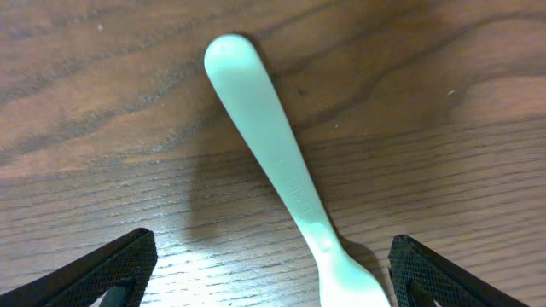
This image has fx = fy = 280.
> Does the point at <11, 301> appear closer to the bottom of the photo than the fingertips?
Yes.
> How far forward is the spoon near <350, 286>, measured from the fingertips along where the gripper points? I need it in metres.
~0.011 metres.
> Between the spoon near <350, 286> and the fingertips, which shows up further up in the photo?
The fingertips.
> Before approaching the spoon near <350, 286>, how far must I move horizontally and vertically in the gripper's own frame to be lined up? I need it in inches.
1.3 inches to the right, 1.1 inches down.
